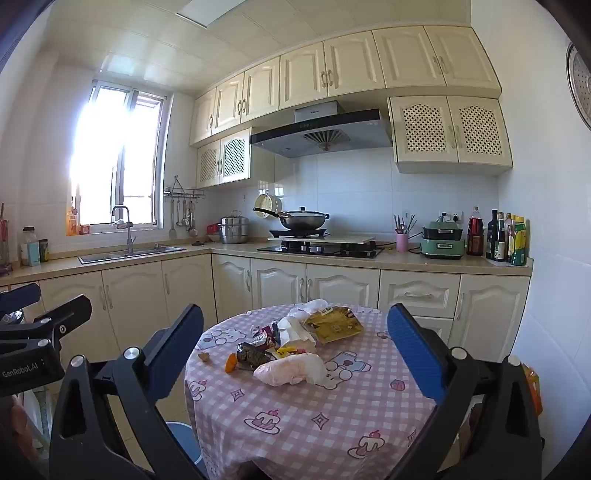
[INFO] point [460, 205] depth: 126.1 cm
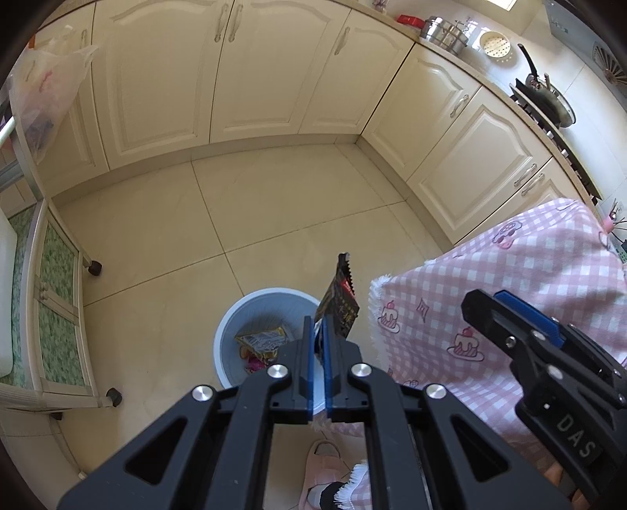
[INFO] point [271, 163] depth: 101.2 cm
